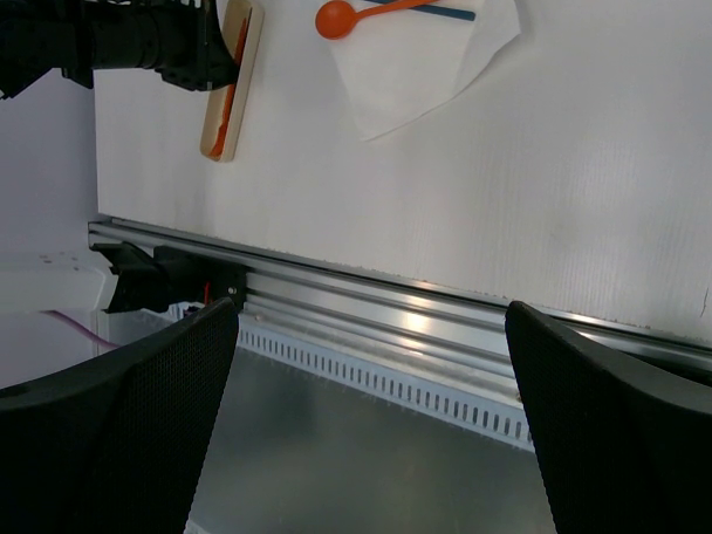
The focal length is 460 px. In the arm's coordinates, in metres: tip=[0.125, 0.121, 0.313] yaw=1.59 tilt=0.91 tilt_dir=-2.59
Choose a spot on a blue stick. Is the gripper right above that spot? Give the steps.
Blue stick: pixel (457, 13)
Spot straight below the gripper: (560, 238)
Gap right in the image ≈ -0.099 m
Gap up in the image ≈ 0.204 m
Image right, in the arm's axes = (cos(yaw), sin(yaw)) = (cos(1.59), sin(1.59)) = (-0.019, 1.000)
Image up, in the arm's axes = (-sin(yaw), cos(yaw)) = (-1.000, -0.019)
Move = gap right · image right + gap up · image up = -0.099 · (-0.019, 1.000) + 0.204 · (-1.000, -0.019) = (-0.202, -0.103) m
Target = tip + move = (0.125, 0.121) + (-0.202, -0.103) = (-0.077, 0.018) m
Length of the move = √((-0.202)² + (-0.103)²) = 0.227 m
Lined up (within 0.02 m)? 0.227 ≥ 0.02, so no
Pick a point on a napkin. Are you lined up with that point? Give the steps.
Napkin: pixel (404, 62)
Spot straight below the gripper: (560, 238)
Gap right in the image ≈ -0.155 m
Gap up in the image ≈ 0.168 m
Image right, in the arm's axes = (cos(yaw), sin(yaw)) = (cos(1.59), sin(1.59)) = (-0.019, 1.000)
Image up, in the arm's axes = (-sin(yaw), cos(yaw)) = (-1.000, -0.019)
Move = gap right · image right + gap up · image up = -0.155 · (-0.019, 1.000) + 0.168 · (-1.000, -0.019) = (-0.165, -0.158) m
Target = tip + move = (0.125, 0.121) + (-0.165, -0.158) = (-0.040, -0.037) m
Length of the move = √((-0.165)² + (-0.158)²) = 0.228 m
Lined up (within 0.02 m)? 0.228 ≥ 0.02, so no
